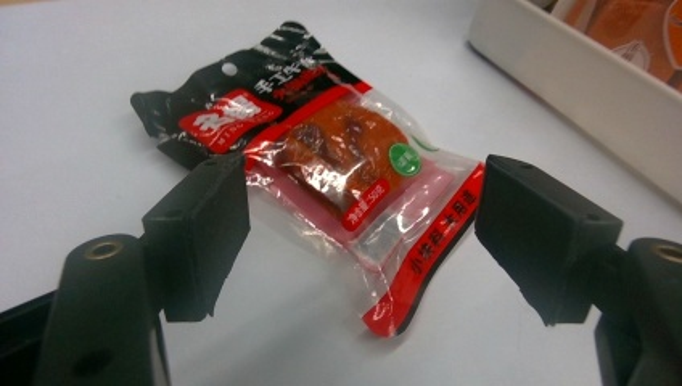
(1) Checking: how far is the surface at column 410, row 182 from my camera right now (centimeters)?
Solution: About 16.6 centimeters.
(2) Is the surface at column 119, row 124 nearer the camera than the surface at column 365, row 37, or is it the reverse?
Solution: The surface at column 119, row 124.
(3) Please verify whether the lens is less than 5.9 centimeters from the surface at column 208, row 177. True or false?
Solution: False.
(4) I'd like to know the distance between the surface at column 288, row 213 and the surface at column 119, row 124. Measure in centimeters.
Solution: About 9.6 centimeters.
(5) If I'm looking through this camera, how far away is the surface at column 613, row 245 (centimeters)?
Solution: About 7.1 centimeters.
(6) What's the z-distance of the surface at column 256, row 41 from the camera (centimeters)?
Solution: About 23.0 centimeters.
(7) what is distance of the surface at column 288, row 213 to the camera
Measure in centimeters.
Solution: About 15.1 centimeters.
